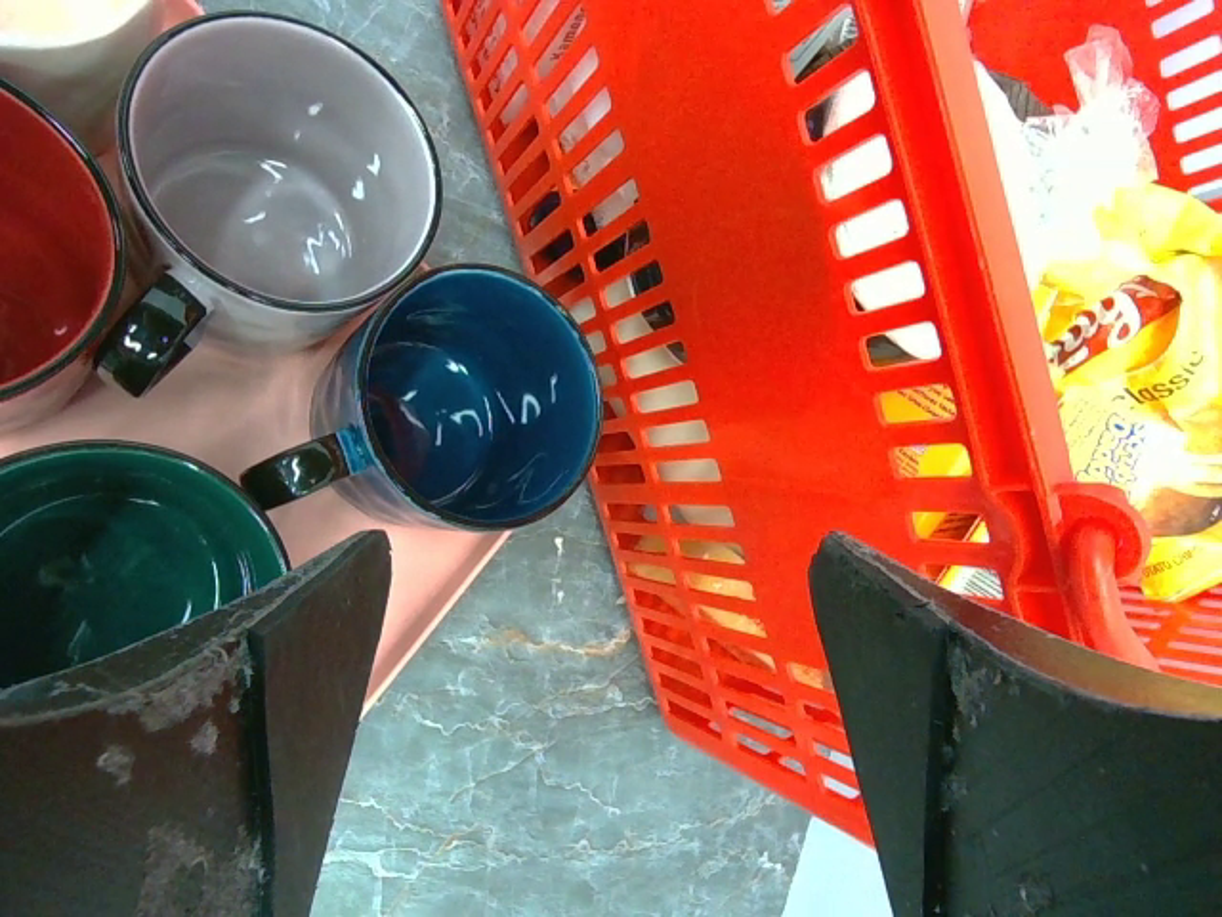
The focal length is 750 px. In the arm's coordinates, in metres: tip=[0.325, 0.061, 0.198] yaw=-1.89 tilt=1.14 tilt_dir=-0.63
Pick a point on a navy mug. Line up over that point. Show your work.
Navy mug: at (455, 411)
Where the gripper would land: (343, 565)
Gap right in the picture ≈ 0.042 m
Gap up in the picture ≈ 0.065 m
Picture right, in the arm's axes = (cos(yaw), sin(yaw)) = (cos(-1.89), sin(-1.89)) = (-0.314, -0.949)
Picture up, in the arm's axes = (-sin(yaw), cos(yaw)) = (0.949, -0.314)
Move = gap right * picture right + gap up * picture up = 0.042 * (-0.314, -0.949) + 0.065 * (0.949, -0.314) = (0.048, -0.060) m
Goal = tip + move = (0.325, 0.061) + (0.048, -0.060) = (0.373, 0.001) m
Length of the move = sqrt(0.048^2 + (-0.060)^2) = 0.077 m
Already lined up (within 0.02 m)? 0.077 >= 0.02, so no
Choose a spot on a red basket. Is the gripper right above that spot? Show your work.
Red basket: at (659, 163)
Where the gripper would land: (343, 565)
Gap right in the picture ≈ 0.060 m
Gap up in the picture ≈ 0.129 m
Picture right, in the arm's axes = (cos(yaw), sin(yaw)) = (cos(-1.89), sin(-1.89)) = (-0.314, -0.949)
Picture up, in the arm's axes = (-sin(yaw), cos(yaw)) = (0.949, -0.314)
Move = gap right * picture right + gap up * picture up = 0.060 * (-0.314, -0.949) + 0.129 * (0.949, -0.314) = (0.104, -0.097) m
Goal = tip + move = (0.325, 0.061) + (0.104, -0.097) = (0.429, -0.036) m
Length of the move = sqrt(0.104^2 + (-0.097)^2) = 0.142 m
Lined up (within 0.02 m)? 0.142 >= 0.02, so no
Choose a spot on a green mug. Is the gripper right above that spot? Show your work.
Green mug: at (128, 539)
Where the gripper would land: (343, 565)
Gap right in the picture ≈ -0.075 m
Gap up in the picture ≈ 0.008 m
Picture right, in the arm's axes = (cos(yaw), sin(yaw)) = (cos(-1.89), sin(-1.89)) = (-0.314, -0.949)
Picture up, in the arm's axes = (-sin(yaw), cos(yaw)) = (0.949, -0.314)
Move = gap right * picture right + gap up * picture up = -0.075 * (-0.314, -0.949) + 0.008 * (0.949, -0.314) = (0.031, 0.069) m
Goal = tip + move = (0.325, 0.061) + (0.031, 0.069) = (0.356, 0.130) m
Length of the move = sqrt(0.031^2 + 0.069^2) = 0.076 m
Lined up (within 0.02 m)? 0.076 >= 0.02, so no
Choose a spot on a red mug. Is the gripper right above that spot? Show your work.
Red mug: at (48, 170)
Where the gripper would land: (343, 565)
Gap right in the picture ≈ -0.102 m
Gap up in the picture ≈ 0.102 m
Picture right, in the arm's axes = (cos(yaw), sin(yaw)) = (cos(-1.89), sin(-1.89)) = (-0.314, -0.949)
Picture up, in the arm's axes = (-sin(yaw), cos(yaw)) = (0.949, -0.314)
Move = gap right * picture right + gap up * picture up = -0.102 * (-0.314, -0.949) + 0.102 * (0.949, -0.314) = (0.129, 0.065) m
Goal = tip + move = (0.325, 0.061) + (0.129, 0.065) = (0.454, 0.126) m
Length of the move = sqrt(0.129^2 + 0.065^2) = 0.144 m
Lined up (within 0.02 m)? 0.144 >= 0.02, so no
